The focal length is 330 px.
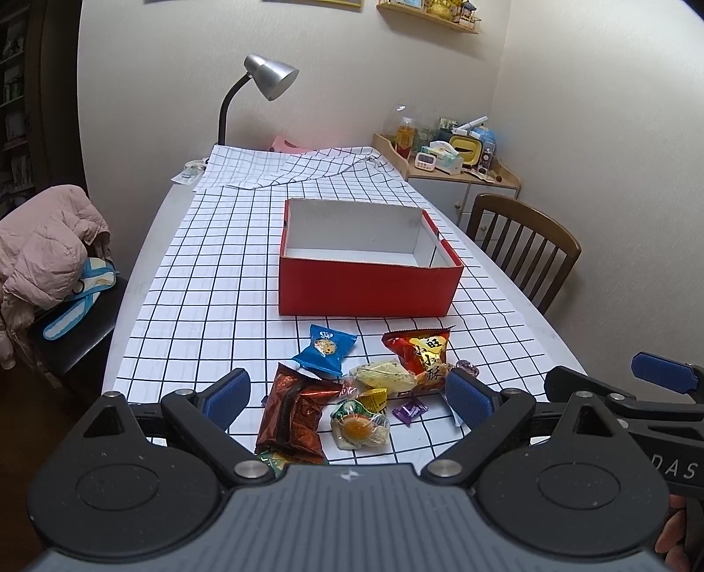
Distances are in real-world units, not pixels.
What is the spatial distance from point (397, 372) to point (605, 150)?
116.8 centimetres

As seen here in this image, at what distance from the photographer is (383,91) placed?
3.931 ft

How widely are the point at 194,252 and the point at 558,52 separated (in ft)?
5.009

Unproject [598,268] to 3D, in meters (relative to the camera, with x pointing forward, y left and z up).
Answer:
(0.974, -0.938, 0.094)

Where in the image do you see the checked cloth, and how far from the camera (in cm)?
[211, 264], 59.2 cm

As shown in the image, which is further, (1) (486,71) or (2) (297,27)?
(1) (486,71)

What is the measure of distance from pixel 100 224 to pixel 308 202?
897 millimetres

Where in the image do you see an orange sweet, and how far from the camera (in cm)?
[359, 429], 34.0 cm

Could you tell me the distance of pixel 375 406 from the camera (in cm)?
37.0

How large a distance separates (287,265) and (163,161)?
1049mm

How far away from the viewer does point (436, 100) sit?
4.181 ft

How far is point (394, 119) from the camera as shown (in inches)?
47.33

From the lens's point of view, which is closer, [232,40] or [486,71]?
[232,40]

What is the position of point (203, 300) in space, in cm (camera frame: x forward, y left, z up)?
(51.2, 24.0, -1.2)

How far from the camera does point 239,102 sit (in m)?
1.071

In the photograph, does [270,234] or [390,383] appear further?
[270,234]

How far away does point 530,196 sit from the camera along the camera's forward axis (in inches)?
49.46

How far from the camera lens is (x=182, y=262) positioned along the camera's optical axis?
58.7 cm

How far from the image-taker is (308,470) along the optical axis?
0.194ft
